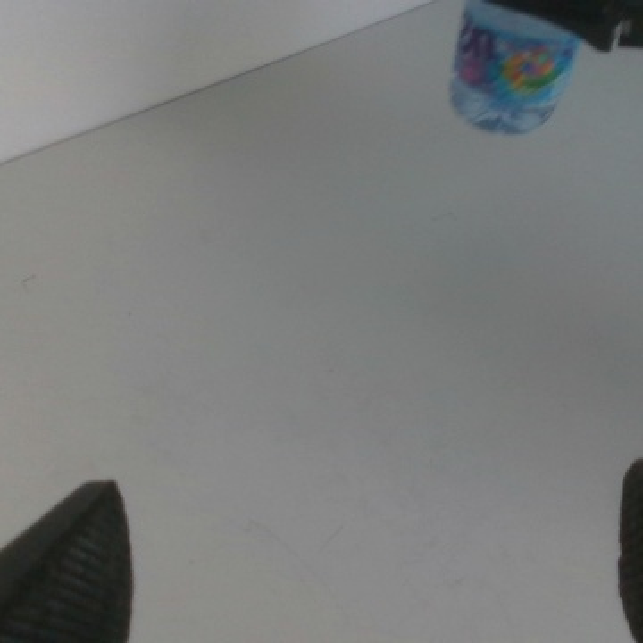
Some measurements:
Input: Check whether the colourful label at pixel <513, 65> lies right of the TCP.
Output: Yes.
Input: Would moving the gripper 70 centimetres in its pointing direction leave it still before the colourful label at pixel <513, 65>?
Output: No.
